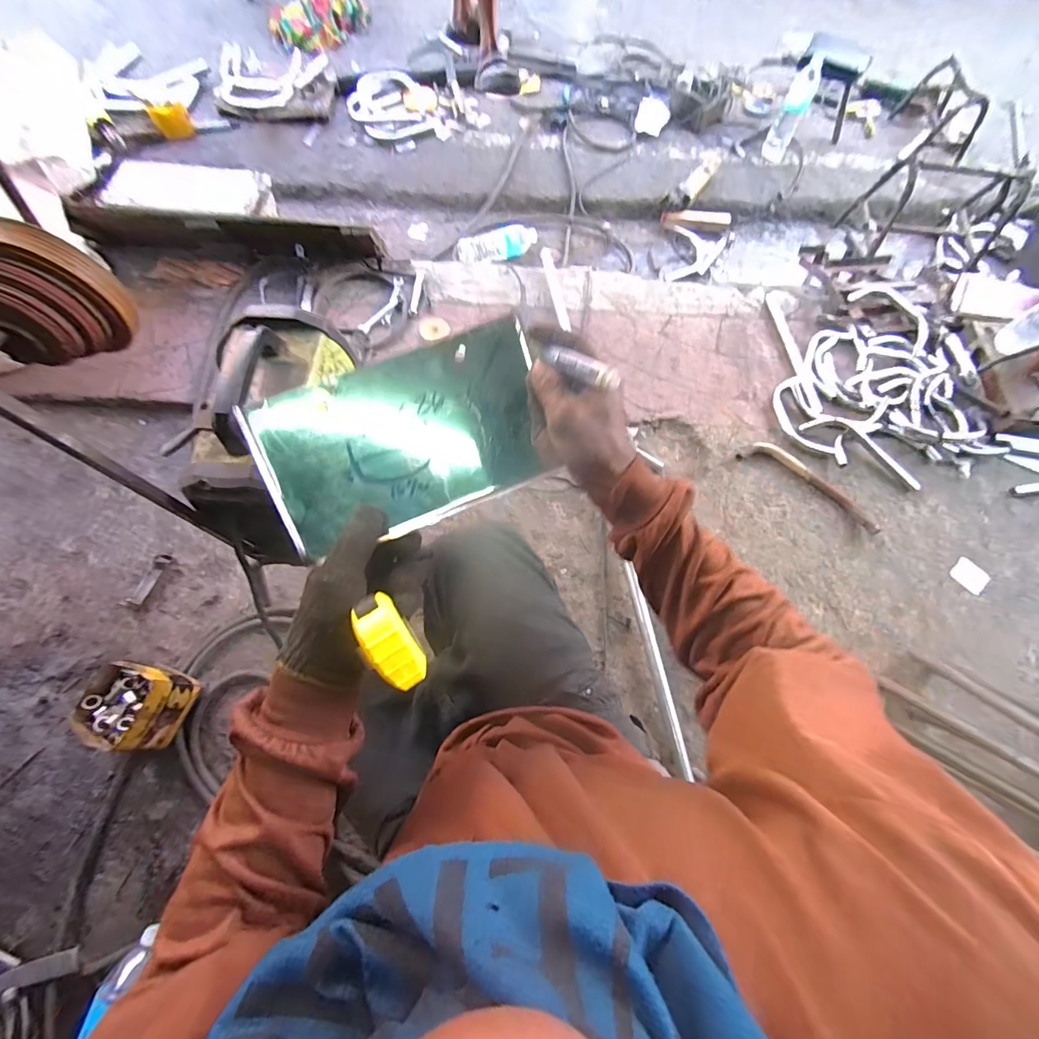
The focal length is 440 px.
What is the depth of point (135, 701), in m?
0.70
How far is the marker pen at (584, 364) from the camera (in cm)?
34.5
